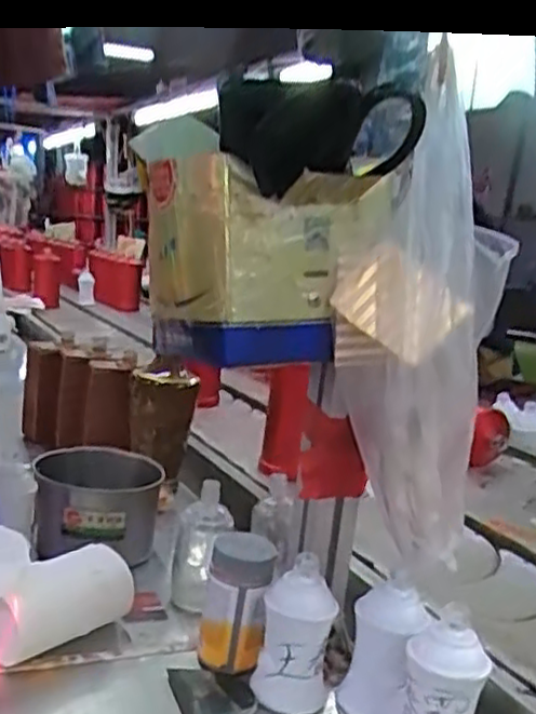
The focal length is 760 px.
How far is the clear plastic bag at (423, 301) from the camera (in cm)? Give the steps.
Edges: (444, 36), (409, 565)
True size ≈ 35.6 cm
Size in the image = √((444 - 409)² + (565 - 36)²) = 530 px
Distance = focal length · true size / size in the image = 760 · 35.6 / 530 = 51.0 cm
